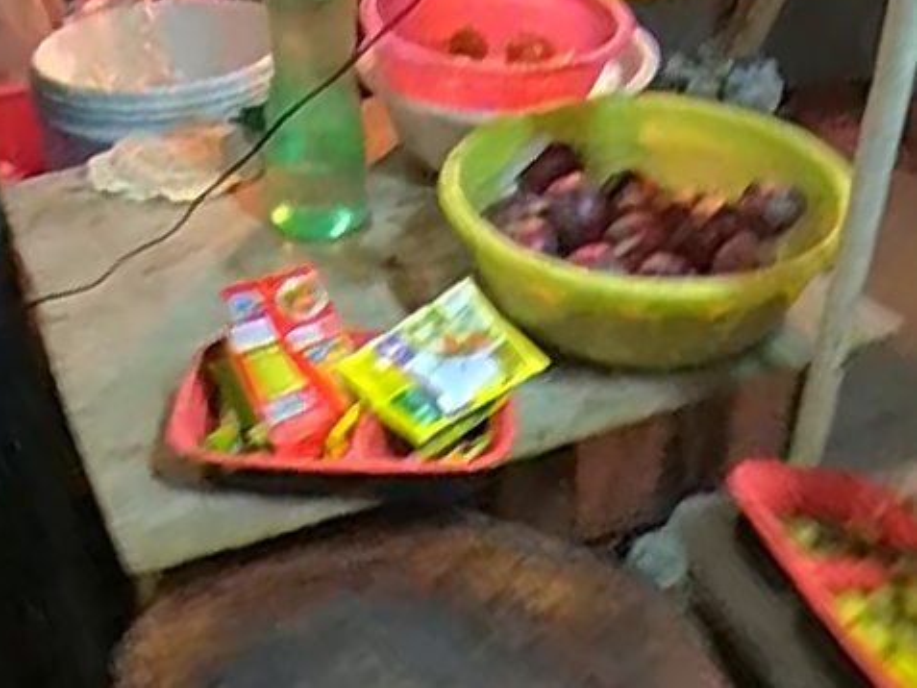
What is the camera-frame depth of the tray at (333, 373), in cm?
80.0
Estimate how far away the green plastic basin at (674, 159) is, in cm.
93.2
